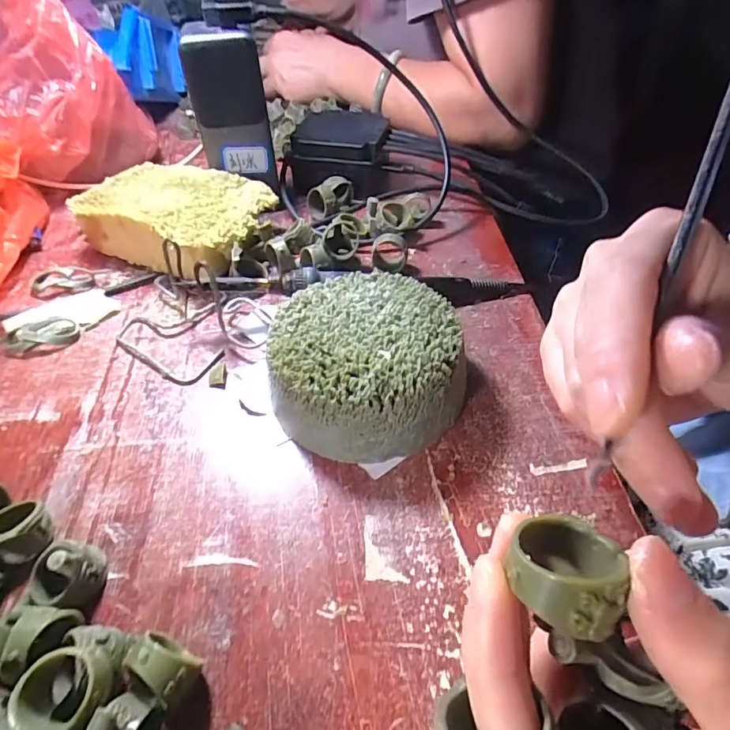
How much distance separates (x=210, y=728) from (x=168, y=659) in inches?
1.24

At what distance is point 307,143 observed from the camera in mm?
397

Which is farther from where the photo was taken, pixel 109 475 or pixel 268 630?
pixel 109 475

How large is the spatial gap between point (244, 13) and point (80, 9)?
1.433 ft

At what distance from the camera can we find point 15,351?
29.7 centimetres

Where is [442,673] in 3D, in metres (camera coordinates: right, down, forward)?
(0.029, 0.115, 0.174)

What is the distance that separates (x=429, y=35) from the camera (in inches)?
18.60

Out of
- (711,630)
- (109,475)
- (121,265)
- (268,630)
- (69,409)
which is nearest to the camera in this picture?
(711,630)

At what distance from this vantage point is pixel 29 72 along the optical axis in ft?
1.189

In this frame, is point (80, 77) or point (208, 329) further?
point (80, 77)

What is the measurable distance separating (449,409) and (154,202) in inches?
10.22

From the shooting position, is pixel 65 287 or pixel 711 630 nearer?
pixel 711 630

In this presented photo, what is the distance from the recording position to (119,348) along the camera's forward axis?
0.298 metres

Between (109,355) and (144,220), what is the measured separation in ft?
0.319

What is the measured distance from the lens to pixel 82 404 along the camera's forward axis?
10.62 inches

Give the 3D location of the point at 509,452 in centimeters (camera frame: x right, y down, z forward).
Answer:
(7.4, 4.5, 23.8)

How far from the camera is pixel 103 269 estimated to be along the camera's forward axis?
13.93 inches

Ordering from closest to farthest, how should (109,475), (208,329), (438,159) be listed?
(109,475) → (208,329) → (438,159)

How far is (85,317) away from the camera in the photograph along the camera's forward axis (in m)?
0.318

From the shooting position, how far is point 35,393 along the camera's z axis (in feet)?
0.905

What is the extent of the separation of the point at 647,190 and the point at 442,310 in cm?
49.6

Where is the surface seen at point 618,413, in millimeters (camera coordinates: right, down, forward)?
(56, 11, 102)

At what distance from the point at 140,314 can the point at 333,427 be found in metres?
0.188
